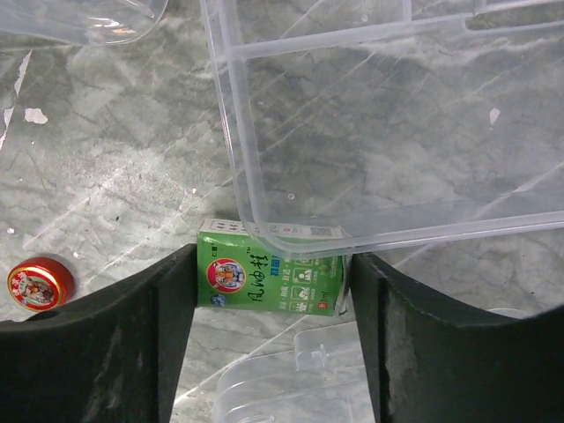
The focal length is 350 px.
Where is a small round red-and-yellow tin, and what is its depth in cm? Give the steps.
Location: (40, 282)
Opposite edges: (13, 297), (68, 270)
Size in pixels = √((68 − 13)² + (297 − 270)²) = 61 px
True size ≈ 2.6 cm
Depth = focal length × true size / size in pixels = 350 × 2.6 / 61 = 14.9 cm
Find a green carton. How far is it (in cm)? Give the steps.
Location: (241, 277)
Opposite edges: (197, 261), (344, 272)
Size in pixels = √((344 − 197)² + (272 − 261)²) = 147 px
True size ≈ 5.7 cm
Depth = focal length × true size / size in pixels = 350 × 5.7 / 147 = 13.6 cm
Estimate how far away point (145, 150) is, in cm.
13.8
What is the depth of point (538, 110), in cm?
13.1
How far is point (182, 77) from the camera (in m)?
0.13
